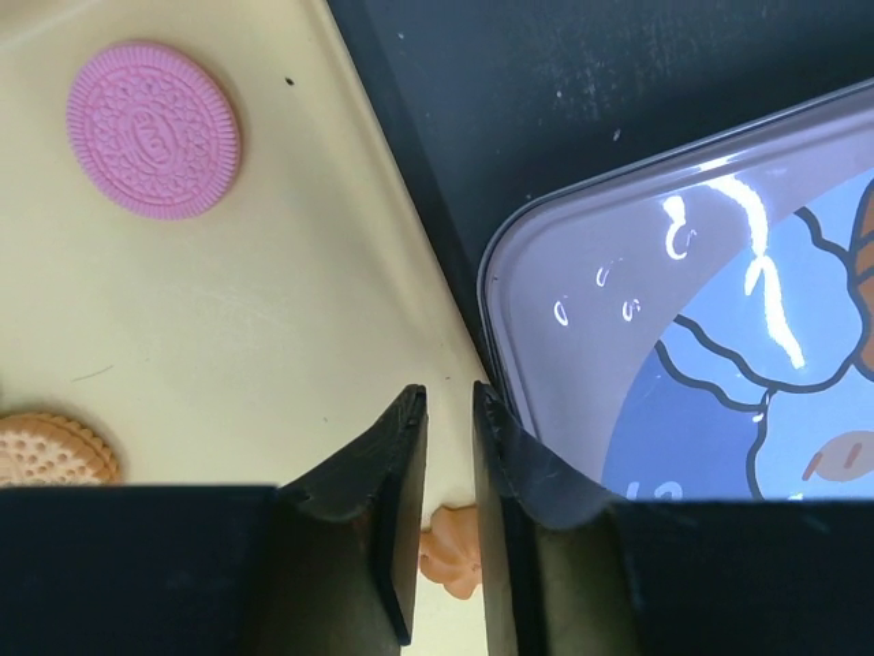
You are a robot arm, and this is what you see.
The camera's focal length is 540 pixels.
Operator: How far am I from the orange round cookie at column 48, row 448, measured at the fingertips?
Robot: 0.129 meters
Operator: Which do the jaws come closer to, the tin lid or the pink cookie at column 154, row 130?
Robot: the tin lid
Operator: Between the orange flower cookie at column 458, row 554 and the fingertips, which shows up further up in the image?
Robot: the fingertips
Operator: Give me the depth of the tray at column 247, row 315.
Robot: 0.164 meters
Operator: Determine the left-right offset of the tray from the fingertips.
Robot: left by 0.062 meters
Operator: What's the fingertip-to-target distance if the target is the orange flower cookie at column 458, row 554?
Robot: 0.080 meters
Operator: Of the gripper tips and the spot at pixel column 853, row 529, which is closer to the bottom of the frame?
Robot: the spot at pixel column 853, row 529
